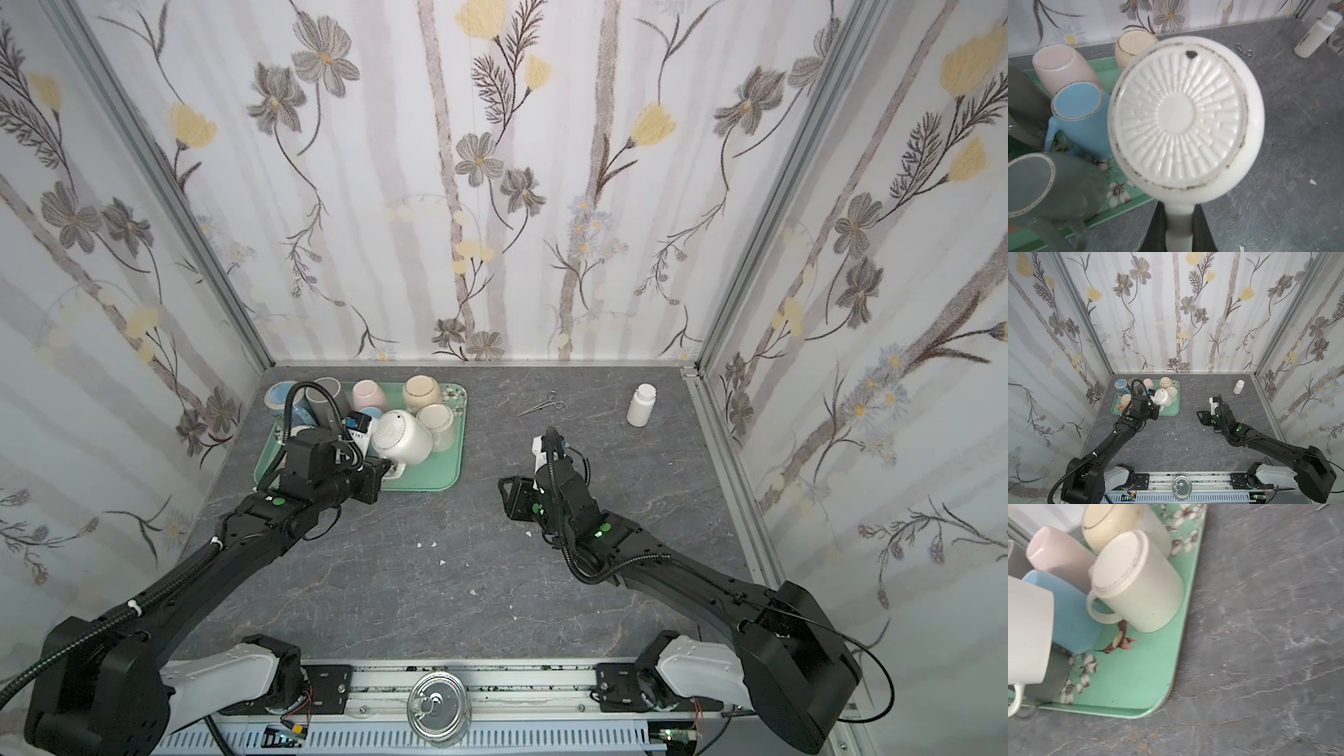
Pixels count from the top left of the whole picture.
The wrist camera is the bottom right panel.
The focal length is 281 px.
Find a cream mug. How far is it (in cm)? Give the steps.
Position in the image: (1137, 582)
Opposite edges: (1099, 552), (1164, 626)
Size in the image = sqrt((1164 - 1099)**2 + (626 - 552)**2) = 98 px
True size ~ 11.0 cm
Distance from the camera = focal length * true size / size in the image = 281 * 11.0 / 98 = 31.5 cm
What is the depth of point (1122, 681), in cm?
35.5
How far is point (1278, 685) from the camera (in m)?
0.245
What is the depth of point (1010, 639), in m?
0.228
